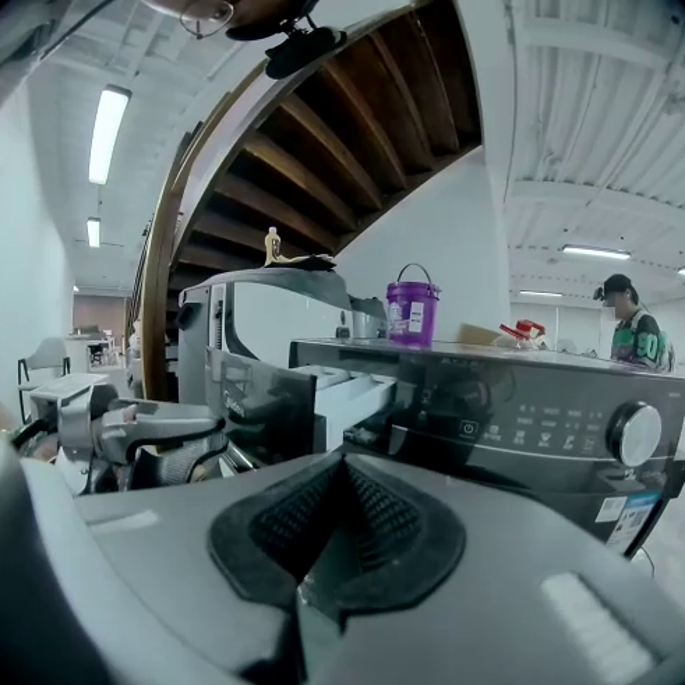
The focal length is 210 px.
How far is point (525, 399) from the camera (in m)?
0.170
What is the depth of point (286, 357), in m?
0.595
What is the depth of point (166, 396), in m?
1.184
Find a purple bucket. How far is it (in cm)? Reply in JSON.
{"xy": [410, 307], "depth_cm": 57.6}
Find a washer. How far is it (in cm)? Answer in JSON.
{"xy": [523, 405], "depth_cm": 17.1}
